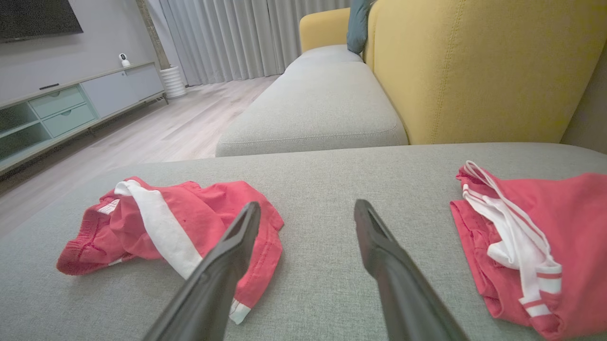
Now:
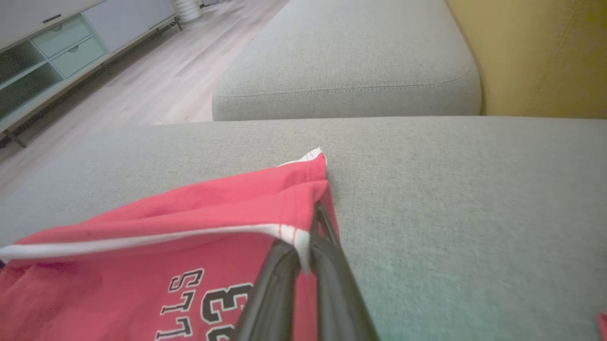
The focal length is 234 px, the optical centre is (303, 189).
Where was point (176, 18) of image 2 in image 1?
[164, 94]
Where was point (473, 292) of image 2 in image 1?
[392, 204]
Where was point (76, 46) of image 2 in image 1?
[69, 110]
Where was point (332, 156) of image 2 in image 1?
[315, 163]
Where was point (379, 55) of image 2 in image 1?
[338, 117]
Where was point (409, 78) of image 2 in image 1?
[359, 130]
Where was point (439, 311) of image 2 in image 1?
[377, 212]
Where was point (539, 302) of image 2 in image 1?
[423, 204]
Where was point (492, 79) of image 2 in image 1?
[411, 130]
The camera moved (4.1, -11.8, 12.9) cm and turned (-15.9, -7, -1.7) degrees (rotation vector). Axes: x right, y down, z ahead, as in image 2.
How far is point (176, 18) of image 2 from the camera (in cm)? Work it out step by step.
Same point in image 1: (164, 94)
Lens distortion: small
Corrected for the turn = (164, 94) rotated by (15.9, 7, 1.7) degrees = (185, 12)
Shift in x = 185 - 176 = 9 px, too small to triangulate
Depth ~ 246.0 cm
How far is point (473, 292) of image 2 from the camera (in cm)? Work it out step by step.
Same point in image 1: (392, 204)
Lens distortion: small
Corrected for the turn = (392, 204) rotated by (15.9, 7, 1.7) degrees = (429, 141)
Shift in y = 141 - 292 = -151 px
Pixels from centre = 141 - 189 = -48 px
Depth = (focal length * move down - pixels from centre * move ahead) / shift = (234 * (-11.8) - (-48) * 12.9) / (-151) = (-2761.2 - (-619.2)) / (-151) = -2142 / (-151) = 14.2 cm
